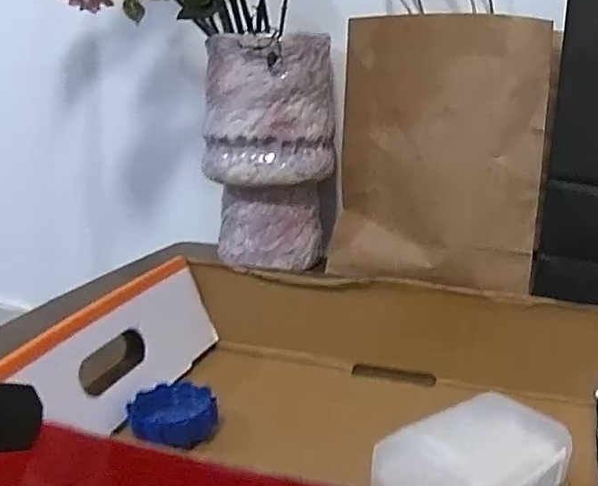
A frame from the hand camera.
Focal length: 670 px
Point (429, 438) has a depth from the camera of 11.8 in.
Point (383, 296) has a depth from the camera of 17.8 in.
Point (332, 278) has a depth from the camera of 18.2 in.
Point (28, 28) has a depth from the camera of 36.4 in.
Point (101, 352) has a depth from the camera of 16.3 in.
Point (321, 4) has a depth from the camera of 27.9 in.
